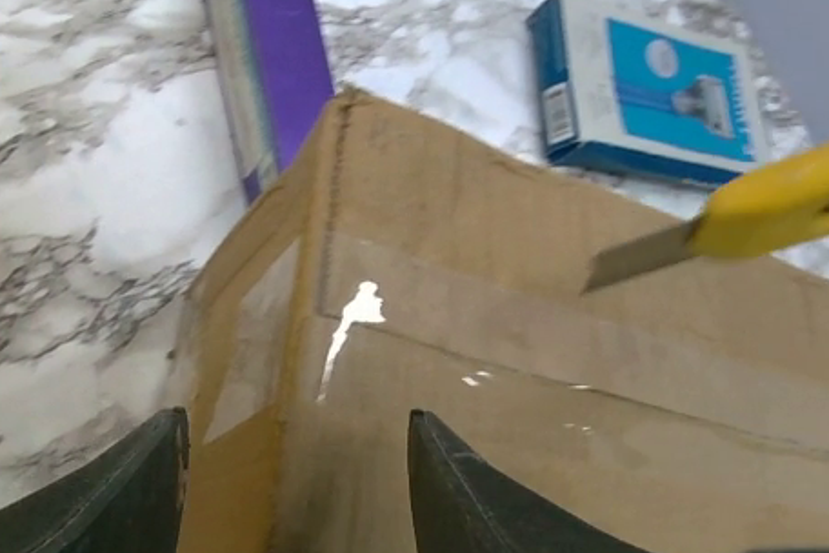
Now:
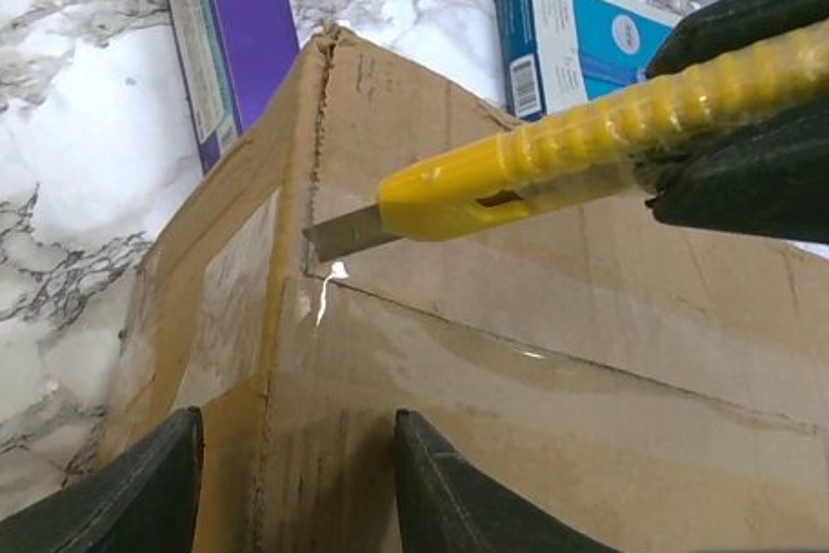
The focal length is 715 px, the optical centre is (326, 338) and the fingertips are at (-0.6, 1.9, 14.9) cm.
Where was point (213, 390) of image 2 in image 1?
[243, 412]
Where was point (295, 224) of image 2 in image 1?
[312, 269]
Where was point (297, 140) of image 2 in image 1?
[315, 194]
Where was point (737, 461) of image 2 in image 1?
[741, 484]
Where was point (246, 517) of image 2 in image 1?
[263, 528]
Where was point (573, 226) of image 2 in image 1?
[578, 262]
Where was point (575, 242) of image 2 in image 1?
[579, 278]
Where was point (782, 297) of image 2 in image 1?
[797, 325]
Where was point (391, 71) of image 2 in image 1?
[403, 127]
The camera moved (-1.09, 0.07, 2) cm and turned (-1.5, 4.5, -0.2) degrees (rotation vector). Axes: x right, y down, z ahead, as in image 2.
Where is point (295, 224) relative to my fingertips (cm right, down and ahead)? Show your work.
Match in image 1: (312, 269)
Lens distortion: small
With the camera's turn undone = (312, 269) rotated by (1.5, -4.5, 0.2) degrees = (256, 250)
Parallax in x = 256 − 295 = -39 px
Pixels from centre = 256 − 326 = -70 px
Depth = (focal length × move right − pixels from centre × move ahead) / parallax = (715 × (-1.09) − (-70) × 2) / (-39) = (-779.35 − (-140)) / (-39) = -639.35 / (-39) = 16.4 cm
Right of the camera = (x − centre x) × depth / focal length = (295 − 326) × 16.4 / 715 = -0.7 cm
Down from the camera = (y − centre y) × depth / focal length = (224 − 338) × 16.4 / 715 = -2.6 cm
Offset = (right, down, depth) − fingertips = (-0.7, -2.6, 16.4) − (-0.6, 1.9, 14.9) = (-0.1, -4.5, 1.5) cm
If I closed now, would that point be between the fingertips? no
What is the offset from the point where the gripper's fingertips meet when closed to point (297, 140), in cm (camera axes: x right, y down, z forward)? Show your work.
Match in image 1: (315, 194)
Lens distortion: small
With the camera's turn undone = (315, 194) rotated by (1.5, -4.5, 0.2) degrees = (259, 174)
Parallax in x = 259 − 297 = -38 px
Pixels from centre = 259 − 326 = -67 px
Depth = (focal length × move right − pixels from centre × move ahead) / parallax = (715 × (-1.09) − (-67) × 2) / (-38) = (-779.35 − (-134)) / (-38) = -645.35 / (-38) = 17.0 cm
Right of the camera = (x − centre x) × depth / focal length = (297 − 326) × 17.0 / 715 = -0.7 cm
Down from the camera = (y − centre y) × depth / focal length = (140 − 338) × 17.0 / 715 = -4.7 cm
Offset = (right, down, depth) − fingertips = (-0.7, -4.7, 17.0) − (-0.6, 1.9, 14.9) = (-0.1, -6.6, 2.1) cm
If I closed now, would that point be between the fingertips? no
